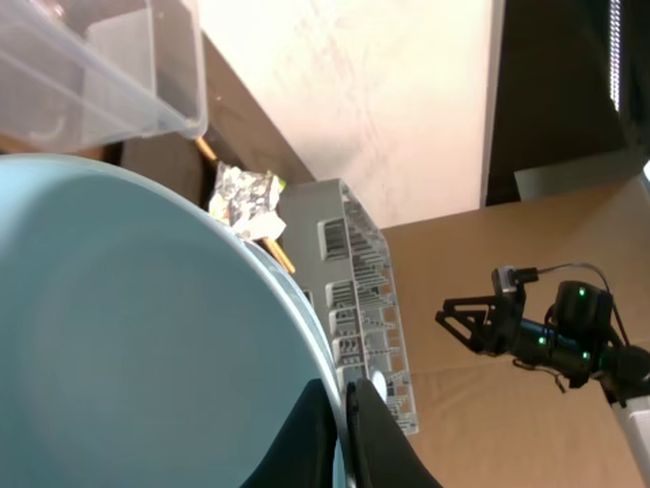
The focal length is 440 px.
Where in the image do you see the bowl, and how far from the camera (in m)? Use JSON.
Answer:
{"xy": [81, 326], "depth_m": 0.136}

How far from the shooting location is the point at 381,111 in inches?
29.53

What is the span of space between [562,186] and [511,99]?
44.3 centimetres

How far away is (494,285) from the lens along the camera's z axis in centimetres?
65.9

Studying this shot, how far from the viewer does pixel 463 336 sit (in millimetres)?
660

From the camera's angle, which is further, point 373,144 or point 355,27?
point 373,144

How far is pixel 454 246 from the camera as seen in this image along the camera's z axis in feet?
3.92

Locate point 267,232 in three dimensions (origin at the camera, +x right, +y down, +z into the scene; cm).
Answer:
(-7.0, -1.4, 54.3)

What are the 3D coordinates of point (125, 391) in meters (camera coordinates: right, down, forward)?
(-0.062, 0.046, 0.138)

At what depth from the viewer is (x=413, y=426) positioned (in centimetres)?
102.8

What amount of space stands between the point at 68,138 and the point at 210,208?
193mm

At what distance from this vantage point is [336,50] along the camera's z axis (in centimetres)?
60.6

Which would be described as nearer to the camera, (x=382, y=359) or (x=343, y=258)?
(x=343, y=258)

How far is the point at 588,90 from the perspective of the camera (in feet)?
2.77

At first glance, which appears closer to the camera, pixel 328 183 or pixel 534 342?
pixel 534 342

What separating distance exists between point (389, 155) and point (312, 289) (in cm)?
37.4

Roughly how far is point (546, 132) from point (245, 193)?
77.8 cm

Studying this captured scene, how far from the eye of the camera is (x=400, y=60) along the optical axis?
2.091 ft
